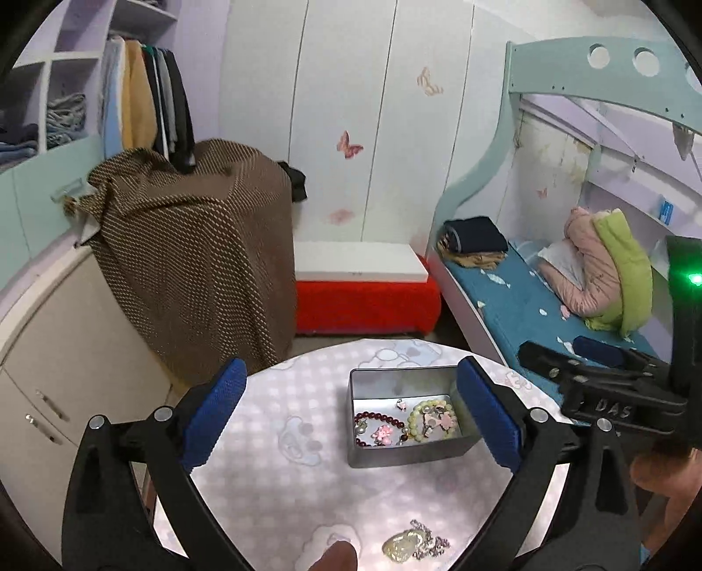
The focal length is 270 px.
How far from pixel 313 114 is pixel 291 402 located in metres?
1.156

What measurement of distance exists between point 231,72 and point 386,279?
3.935 ft

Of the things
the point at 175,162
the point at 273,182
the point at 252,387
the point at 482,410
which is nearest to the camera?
the point at 482,410

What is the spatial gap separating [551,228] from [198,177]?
77.62 inches

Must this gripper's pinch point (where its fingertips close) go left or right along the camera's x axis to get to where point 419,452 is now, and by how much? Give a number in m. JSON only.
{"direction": "right", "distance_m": 0.068}

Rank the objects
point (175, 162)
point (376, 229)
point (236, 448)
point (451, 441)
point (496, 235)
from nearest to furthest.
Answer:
1. point (451, 441)
2. point (236, 448)
3. point (175, 162)
4. point (496, 235)
5. point (376, 229)

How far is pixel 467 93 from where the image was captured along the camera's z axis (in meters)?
0.993

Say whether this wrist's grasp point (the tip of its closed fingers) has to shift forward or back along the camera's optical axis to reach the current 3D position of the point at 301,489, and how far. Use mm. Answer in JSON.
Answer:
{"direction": "forward", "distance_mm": 85}

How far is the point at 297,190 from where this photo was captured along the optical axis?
3.511 feet

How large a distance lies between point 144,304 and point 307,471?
0.709 metres

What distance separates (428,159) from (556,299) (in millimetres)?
954

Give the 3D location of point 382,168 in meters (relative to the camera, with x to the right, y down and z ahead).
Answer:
(0.150, -0.546, 1.208)

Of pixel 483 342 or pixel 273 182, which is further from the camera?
pixel 483 342

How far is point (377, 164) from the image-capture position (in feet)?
3.919

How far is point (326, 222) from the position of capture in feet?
4.387

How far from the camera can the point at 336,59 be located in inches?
34.65

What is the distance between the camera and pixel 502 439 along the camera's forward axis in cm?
6.6

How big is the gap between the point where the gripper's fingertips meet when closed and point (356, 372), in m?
0.162

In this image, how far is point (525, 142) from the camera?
112.8cm

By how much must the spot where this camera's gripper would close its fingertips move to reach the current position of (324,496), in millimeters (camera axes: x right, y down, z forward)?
(-27, 184, 81)

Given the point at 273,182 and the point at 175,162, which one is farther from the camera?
the point at 175,162

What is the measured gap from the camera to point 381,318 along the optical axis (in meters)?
1.263

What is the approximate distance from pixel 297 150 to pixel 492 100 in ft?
3.389

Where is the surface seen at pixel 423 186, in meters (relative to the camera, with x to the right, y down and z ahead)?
(0.362, -0.490, 1.270)

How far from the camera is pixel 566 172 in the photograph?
121.7cm

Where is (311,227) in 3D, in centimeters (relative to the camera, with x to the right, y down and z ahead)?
(-20.5, -28.3, 134.2)

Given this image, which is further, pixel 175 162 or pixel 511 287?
pixel 511 287
